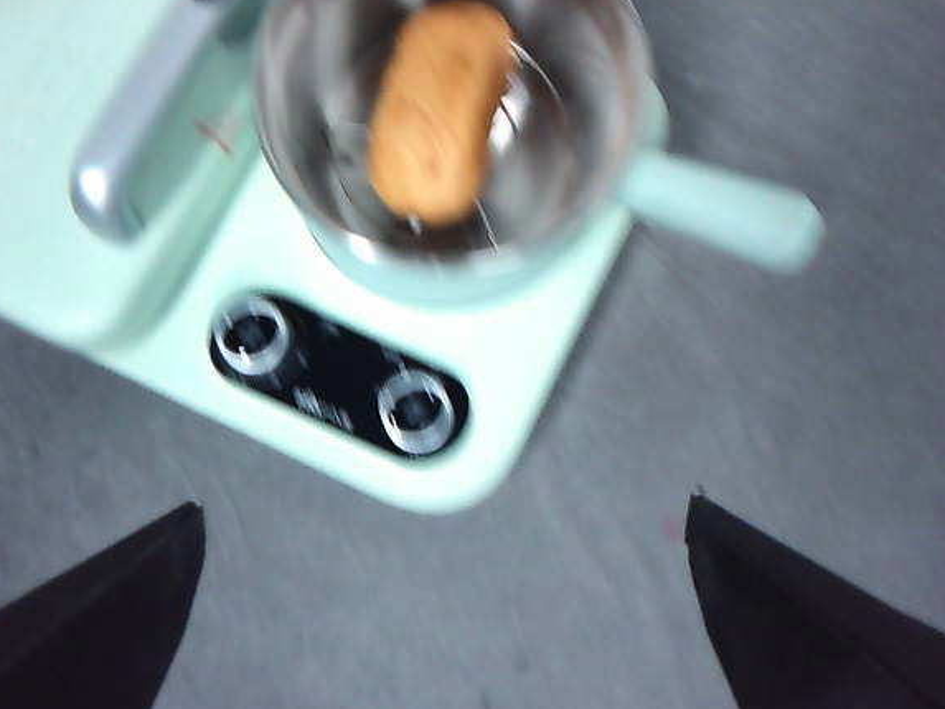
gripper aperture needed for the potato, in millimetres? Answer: 46
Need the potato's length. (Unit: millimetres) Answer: 90
